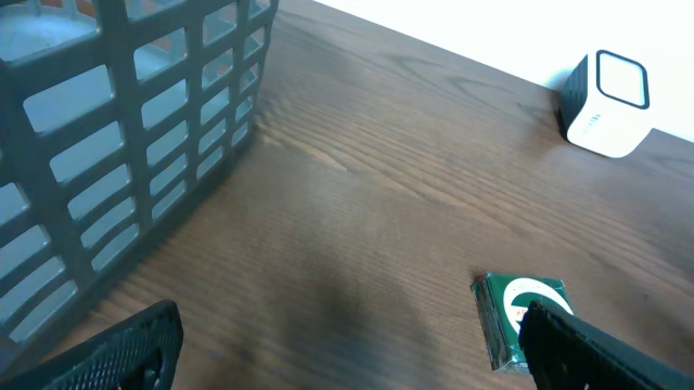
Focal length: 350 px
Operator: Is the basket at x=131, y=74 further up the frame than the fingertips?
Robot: yes
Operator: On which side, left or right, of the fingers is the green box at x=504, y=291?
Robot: right
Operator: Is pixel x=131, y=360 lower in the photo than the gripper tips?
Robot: yes
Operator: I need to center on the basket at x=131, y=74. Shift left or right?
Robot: left
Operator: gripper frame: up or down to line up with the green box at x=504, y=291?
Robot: down
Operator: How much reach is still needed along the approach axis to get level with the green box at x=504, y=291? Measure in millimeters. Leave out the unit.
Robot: 121
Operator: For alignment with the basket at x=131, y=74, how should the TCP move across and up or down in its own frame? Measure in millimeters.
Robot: 74 left and 57 up
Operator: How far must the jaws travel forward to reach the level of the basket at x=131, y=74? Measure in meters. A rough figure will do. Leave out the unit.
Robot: 0.05
